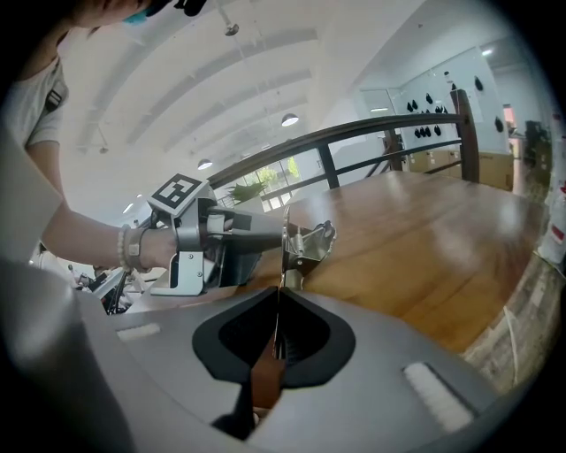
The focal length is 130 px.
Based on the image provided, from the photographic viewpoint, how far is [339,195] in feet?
1.466

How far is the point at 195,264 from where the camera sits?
126 mm

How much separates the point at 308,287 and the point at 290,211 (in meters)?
0.349

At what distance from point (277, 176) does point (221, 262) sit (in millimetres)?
6126

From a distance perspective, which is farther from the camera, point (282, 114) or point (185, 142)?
point (282, 114)

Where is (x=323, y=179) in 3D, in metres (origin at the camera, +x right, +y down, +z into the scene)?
(0.236, -0.249, 0.696)

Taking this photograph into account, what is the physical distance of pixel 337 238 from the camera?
0.727 ft

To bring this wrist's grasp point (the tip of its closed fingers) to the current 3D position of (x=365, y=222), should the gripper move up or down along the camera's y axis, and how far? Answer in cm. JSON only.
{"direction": "up", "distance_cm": 5.7}

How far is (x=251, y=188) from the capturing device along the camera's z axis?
0.442m

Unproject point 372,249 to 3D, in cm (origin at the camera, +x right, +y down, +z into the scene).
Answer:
(12.8, 3.4, 16.2)

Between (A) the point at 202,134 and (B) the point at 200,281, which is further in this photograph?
(A) the point at 202,134

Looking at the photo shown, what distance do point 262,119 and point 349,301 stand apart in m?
5.889

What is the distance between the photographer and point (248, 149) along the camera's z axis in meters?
5.933

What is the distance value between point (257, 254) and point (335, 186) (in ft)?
2.155

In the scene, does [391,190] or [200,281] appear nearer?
[200,281]

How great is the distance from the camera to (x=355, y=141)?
2.781 meters

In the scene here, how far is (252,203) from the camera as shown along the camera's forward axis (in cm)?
43.7

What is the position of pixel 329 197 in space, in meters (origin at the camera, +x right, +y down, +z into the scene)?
(0.175, -0.095, 0.457)

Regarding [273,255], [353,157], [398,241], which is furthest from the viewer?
[353,157]

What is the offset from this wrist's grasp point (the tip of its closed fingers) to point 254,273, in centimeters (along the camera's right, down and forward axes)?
(-3.8, 3.2, 11.3)

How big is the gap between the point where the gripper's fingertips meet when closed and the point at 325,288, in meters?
0.070

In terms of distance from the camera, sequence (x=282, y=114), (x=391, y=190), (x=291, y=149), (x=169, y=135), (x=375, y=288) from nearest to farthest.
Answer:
1. (x=375, y=288)
2. (x=391, y=190)
3. (x=291, y=149)
4. (x=169, y=135)
5. (x=282, y=114)

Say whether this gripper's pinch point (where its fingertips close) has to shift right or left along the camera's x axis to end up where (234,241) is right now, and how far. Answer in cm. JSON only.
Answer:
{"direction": "left", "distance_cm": 5.1}

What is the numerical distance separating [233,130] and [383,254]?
592.5cm

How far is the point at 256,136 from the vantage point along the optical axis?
5.246m

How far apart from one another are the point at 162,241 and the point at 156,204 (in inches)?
1.77

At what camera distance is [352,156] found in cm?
190.5
